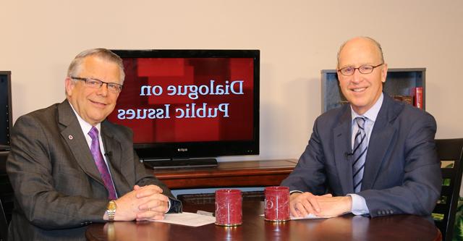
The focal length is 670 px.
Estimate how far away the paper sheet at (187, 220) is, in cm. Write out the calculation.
Opposite edges: (152, 220), (215, 218)
True size ≈ 23.2 cm
Apparent size = √((215 - 152)² + (220 - 218)²) = 63 px
Depth = focal length × true size / apparent size = 670 × 23.2 / 63 = 246.7 cm
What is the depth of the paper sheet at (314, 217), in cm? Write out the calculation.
Opposite edges: (290, 218), (333, 216)
True size ≈ 15.9 cm
Apparent size = √((333 - 290)² + (218 - 216)²) = 43 px
Depth = focal length × true size / apparent size = 670 × 15.9 / 43 = 247.7 cm
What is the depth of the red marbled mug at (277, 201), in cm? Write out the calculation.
Opposite edges: (277, 186), (277, 221)
True size ≈ 12.7 cm
Apparent size = 221 - 186 = 35 px
Depth = focal length × true size / apparent size = 670 × 12.7 / 35 = 243.1 cm
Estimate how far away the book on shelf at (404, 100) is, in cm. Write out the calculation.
Opposite edges: (392, 96), (413, 101)
True size ≈ 15.4 cm
Apparent size = √((413 - 392)² + (101 - 96)²) = 22 px
Depth = focal length × true size / apparent size = 670 × 15.4 / 22 = 469.0 cm
